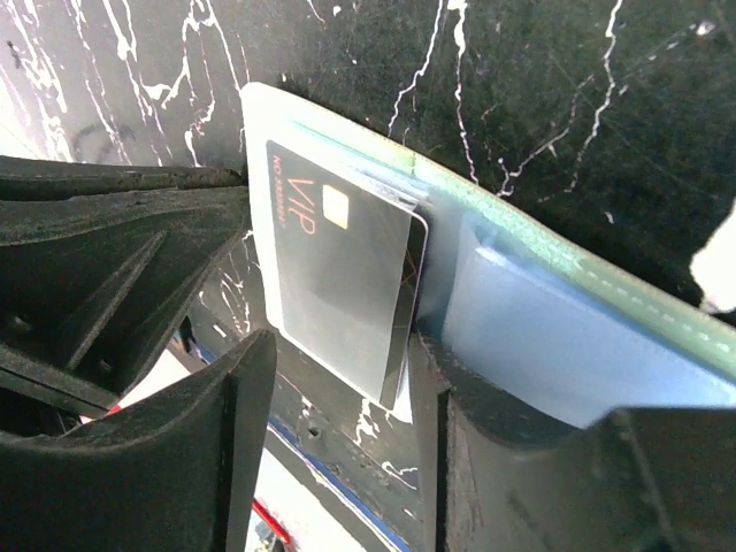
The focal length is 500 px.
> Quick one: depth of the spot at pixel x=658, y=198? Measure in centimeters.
8.6 centimeters, roughly.
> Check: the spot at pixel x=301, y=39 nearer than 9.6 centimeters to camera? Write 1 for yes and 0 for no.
0
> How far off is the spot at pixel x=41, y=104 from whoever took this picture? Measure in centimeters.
Somewhere near 30.1 centimeters.
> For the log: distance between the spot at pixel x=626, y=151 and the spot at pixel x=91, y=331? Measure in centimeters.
I'd say 13.9 centimeters.
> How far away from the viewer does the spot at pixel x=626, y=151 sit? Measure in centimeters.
8.6 centimeters.
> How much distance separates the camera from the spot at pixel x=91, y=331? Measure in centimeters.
About 14.0 centimeters from the camera.
